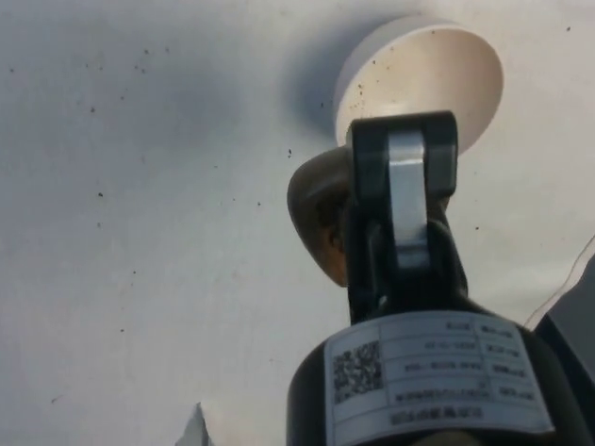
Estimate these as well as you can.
<question>Where along the depth axis is point [129, 210], counting from the camera? I need it in mm. Return JSON.</question>
<answer>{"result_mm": 451}</answer>
<question>is the camera less than 1000mm away from point [228, 346]
Return JSON.</question>
<answer>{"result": true}</answer>
<question>Report the depth value at point [490, 11]. I need it in mm. Return JSON.</question>
<answer>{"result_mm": 407}</answer>
<question>Depth to point [72, 31], please. I need it in mm. Return JSON.</question>
<answer>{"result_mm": 350}</answer>
<question>Find the depth of point [65, 28]. I need it in mm. Return JSON.</question>
<answer>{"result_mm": 348}</answer>
<question>In this picture, how far from the camera is point [106, 323]? I need it in mm. Return JSON.</question>
<answer>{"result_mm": 536}</answer>
